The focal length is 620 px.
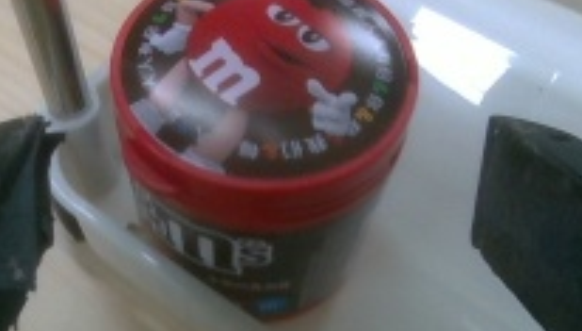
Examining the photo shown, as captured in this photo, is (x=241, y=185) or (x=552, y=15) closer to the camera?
(x=241, y=185)

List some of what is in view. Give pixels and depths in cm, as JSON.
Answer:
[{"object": "red-lidded candy can", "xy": [264, 123], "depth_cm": 12.4}]

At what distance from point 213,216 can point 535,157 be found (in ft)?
0.21

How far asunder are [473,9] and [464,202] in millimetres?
96

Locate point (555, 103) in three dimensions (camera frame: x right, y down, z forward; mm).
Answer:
(105, -26, 261)

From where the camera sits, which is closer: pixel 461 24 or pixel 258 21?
pixel 258 21

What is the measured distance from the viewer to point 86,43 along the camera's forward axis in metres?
0.28

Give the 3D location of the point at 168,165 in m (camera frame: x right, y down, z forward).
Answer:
(-0.025, 0.000, 0.120)

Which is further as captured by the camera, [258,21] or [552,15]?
[552,15]

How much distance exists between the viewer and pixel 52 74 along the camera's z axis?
14.8 cm

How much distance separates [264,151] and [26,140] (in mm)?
49

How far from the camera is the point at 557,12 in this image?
285 millimetres

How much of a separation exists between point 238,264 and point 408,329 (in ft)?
0.30

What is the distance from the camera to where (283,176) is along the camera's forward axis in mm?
121

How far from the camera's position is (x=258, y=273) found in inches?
5.75

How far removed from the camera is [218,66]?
129mm

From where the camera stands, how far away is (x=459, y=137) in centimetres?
24.9

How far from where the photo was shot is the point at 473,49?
0.891 ft
